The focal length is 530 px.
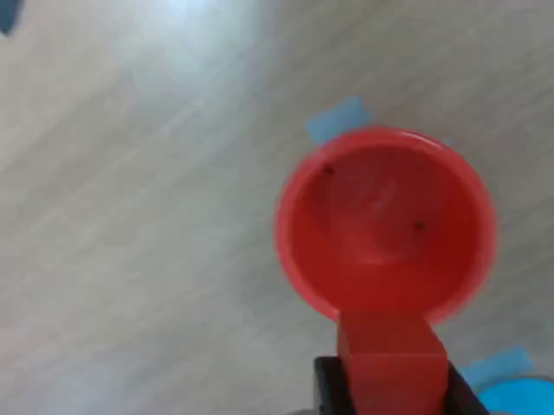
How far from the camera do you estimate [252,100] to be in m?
0.30

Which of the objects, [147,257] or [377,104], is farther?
[147,257]

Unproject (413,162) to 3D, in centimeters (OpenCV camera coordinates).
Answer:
(7.4, -2.5, 28.6)

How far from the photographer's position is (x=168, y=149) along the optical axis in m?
0.31

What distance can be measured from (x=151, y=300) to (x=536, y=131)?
0.25 metres

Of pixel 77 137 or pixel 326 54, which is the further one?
pixel 77 137

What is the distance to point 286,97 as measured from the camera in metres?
0.29

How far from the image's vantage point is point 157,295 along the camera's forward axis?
341mm

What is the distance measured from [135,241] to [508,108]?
22.8 cm

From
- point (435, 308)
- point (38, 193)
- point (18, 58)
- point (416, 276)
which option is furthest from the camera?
point (38, 193)

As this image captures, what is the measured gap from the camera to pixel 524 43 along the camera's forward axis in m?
0.27

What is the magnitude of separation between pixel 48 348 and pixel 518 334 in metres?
0.30

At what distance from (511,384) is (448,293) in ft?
0.39

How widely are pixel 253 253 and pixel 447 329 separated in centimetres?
12.6

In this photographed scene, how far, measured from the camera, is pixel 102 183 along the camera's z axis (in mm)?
323

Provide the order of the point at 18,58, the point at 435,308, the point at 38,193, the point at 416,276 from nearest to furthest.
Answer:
the point at 435,308, the point at 416,276, the point at 18,58, the point at 38,193

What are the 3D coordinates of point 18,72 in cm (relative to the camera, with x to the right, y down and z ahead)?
(-14.9, -7.9, 30.9)

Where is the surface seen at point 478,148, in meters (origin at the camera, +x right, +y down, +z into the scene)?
(0.109, -0.033, 0.288)

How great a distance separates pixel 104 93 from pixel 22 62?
1.96 inches

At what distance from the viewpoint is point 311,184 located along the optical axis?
29.1 cm

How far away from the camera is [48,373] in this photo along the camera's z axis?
37.0 cm

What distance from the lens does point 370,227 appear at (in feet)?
1.00

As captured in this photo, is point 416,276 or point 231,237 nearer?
point 416,276
